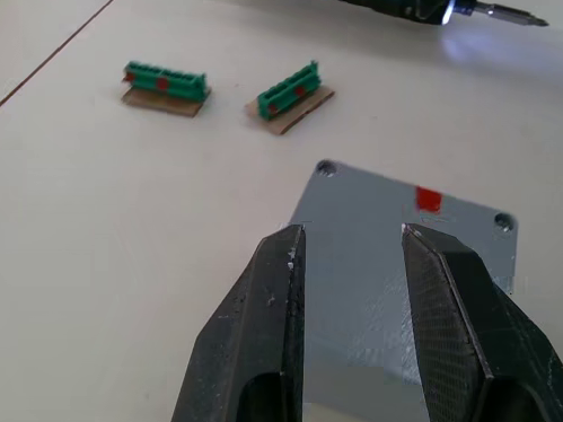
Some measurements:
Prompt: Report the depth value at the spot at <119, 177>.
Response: about 22.5 centimeters

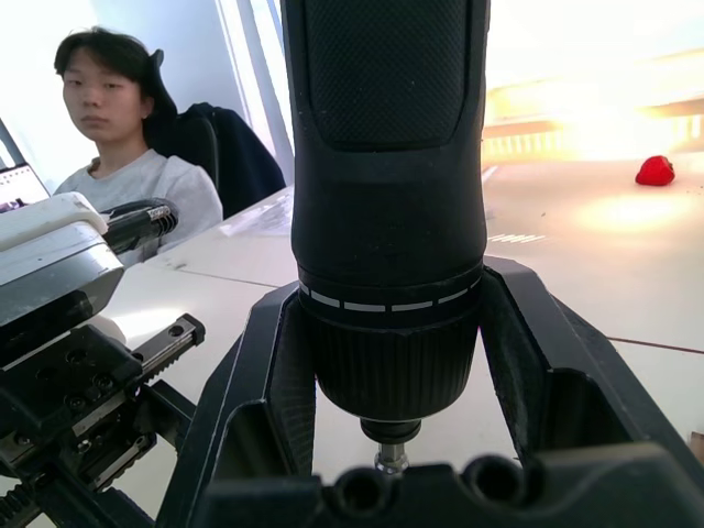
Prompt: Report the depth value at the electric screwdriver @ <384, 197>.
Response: about 6.8 centimeters

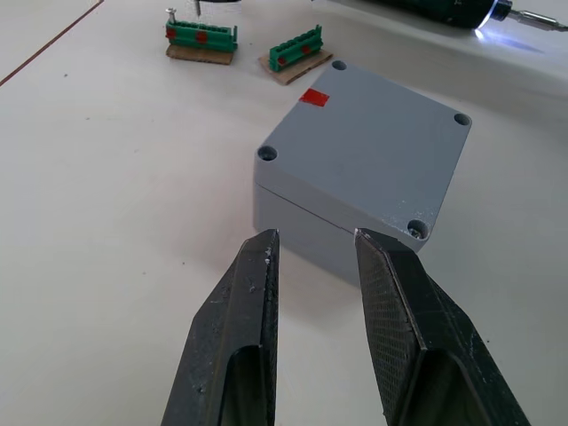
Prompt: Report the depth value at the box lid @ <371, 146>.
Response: about 14.0 centimeters

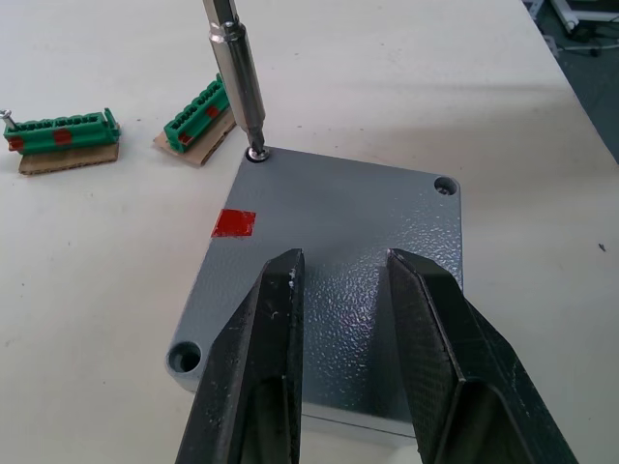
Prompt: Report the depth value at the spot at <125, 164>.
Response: about 18.7 centimeters

